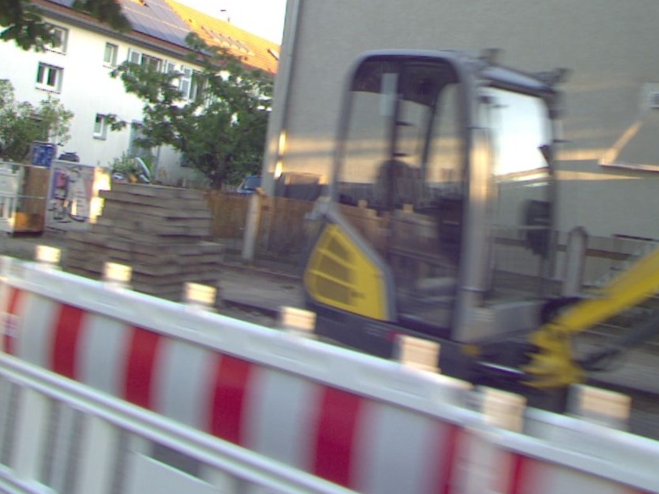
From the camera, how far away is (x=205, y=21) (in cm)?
3822

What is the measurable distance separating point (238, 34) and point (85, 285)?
1382 inches

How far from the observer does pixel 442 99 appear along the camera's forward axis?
549cm

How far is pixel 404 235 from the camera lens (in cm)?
470

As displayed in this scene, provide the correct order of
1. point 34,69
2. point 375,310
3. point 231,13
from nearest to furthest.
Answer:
point 375,310
point 34,69
point 231,13

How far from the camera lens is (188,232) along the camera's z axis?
7216 millimetres

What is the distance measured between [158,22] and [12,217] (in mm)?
21474

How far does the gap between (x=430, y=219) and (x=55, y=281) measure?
198 inches

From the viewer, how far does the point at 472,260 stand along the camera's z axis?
14.1 feet

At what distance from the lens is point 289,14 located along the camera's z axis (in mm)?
13371

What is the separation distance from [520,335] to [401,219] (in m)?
0.99

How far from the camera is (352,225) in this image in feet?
16.1

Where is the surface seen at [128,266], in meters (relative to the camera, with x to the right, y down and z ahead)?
(-1.80, 0.16, 7.02)

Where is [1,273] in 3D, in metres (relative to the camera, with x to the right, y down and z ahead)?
(-3.42, 0.25, 8.16)

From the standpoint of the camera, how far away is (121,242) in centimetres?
705

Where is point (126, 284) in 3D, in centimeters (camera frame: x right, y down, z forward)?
(-185, 32, 711)

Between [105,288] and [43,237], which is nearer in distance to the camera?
[105,288]

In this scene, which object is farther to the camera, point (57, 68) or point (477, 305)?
point (57, 68)

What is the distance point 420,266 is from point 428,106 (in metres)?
1.32

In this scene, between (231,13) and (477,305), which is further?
(231,13)

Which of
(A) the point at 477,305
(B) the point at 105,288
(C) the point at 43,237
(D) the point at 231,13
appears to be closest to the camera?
(A) the point at 477,305

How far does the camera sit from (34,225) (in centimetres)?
1314

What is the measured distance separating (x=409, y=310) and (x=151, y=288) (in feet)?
9.76
